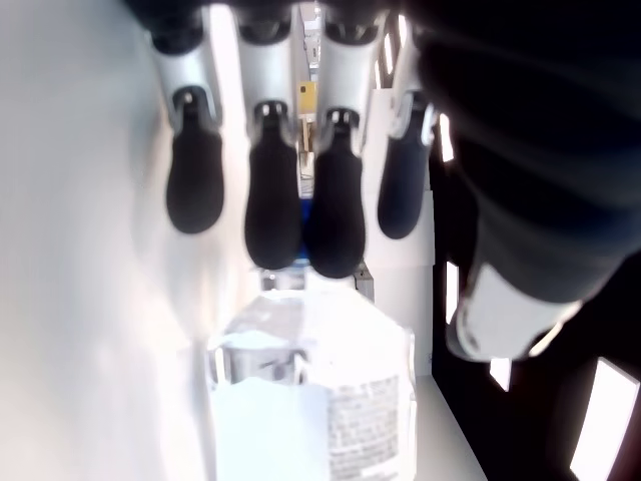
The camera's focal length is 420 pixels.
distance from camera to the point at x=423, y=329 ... 724cm
